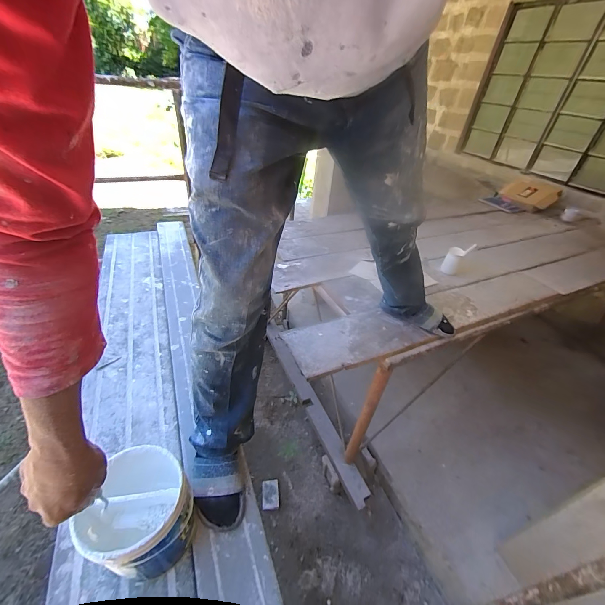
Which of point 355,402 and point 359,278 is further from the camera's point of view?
point 355,402

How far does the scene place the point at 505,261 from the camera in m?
1.55

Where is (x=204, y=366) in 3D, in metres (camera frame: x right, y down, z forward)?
(-0.181, 0.118, 0.551)

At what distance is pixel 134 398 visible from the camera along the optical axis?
0.85m

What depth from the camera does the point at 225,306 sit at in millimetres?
454

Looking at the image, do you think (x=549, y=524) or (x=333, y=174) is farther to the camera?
(x=333, y=174)

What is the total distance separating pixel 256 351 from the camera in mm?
621

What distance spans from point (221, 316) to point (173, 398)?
536mm

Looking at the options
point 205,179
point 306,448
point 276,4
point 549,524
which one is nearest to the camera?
point 276,4

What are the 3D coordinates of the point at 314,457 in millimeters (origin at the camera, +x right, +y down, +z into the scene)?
(59, 796, 1533)

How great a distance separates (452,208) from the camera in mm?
2161

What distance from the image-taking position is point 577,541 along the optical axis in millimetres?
862

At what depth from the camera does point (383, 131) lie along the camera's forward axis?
52.9 centimetres

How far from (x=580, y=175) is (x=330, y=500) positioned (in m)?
2.62

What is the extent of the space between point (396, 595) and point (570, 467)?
38.38 inches

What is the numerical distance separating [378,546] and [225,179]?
1.55 meters

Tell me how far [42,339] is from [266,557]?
60.4cm

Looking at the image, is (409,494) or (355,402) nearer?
(409,494)

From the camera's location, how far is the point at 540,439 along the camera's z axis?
1.51 m

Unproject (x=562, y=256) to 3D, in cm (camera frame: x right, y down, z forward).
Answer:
(143.0, -25.5, 164.0)

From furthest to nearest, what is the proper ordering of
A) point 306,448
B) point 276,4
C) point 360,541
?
1. point 306,448
2. point 360,541
3. point 276,4

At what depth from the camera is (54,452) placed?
31.6cm

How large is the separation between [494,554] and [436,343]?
33.81 inches
